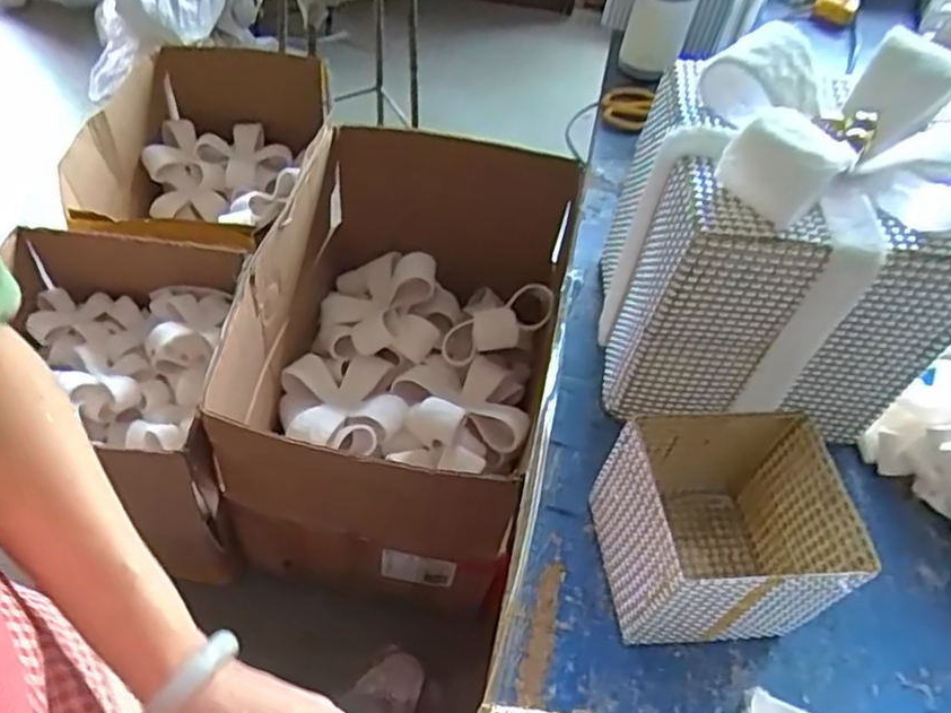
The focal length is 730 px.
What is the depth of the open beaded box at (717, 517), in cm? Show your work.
Edges: (595, 529), (868, 531)
Real size ≈ 24.7 cm
Size in the image = √((868 − 595)² + (531 − 529)²) = 273 px
Distance from the camera = focal length × real size ÷ size in the image = 730 × 24.7 ÷ 273 = 66.0 cm
